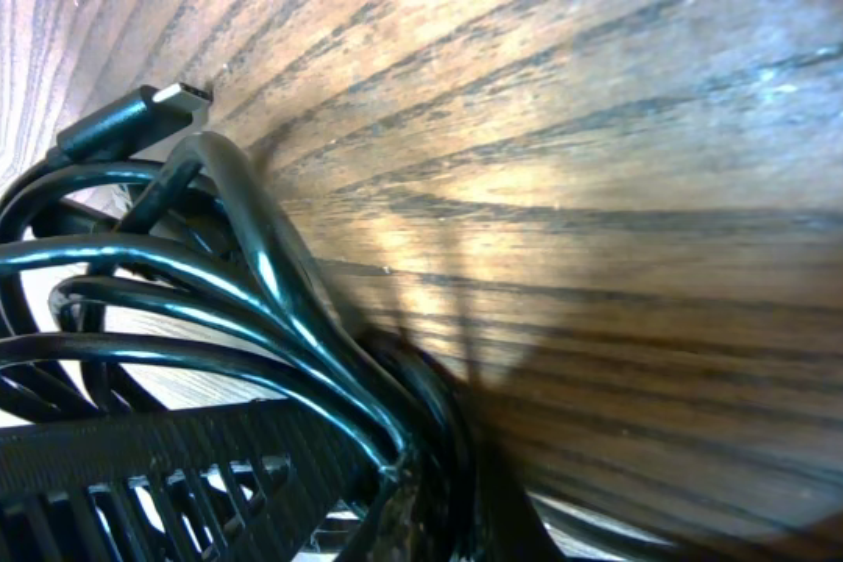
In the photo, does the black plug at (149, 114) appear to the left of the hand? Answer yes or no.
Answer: Yes
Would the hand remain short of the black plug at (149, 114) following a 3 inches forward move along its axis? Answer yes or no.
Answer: No
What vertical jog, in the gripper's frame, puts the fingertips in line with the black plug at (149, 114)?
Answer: Up by 2.3 inches
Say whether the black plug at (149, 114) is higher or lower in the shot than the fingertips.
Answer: Higher
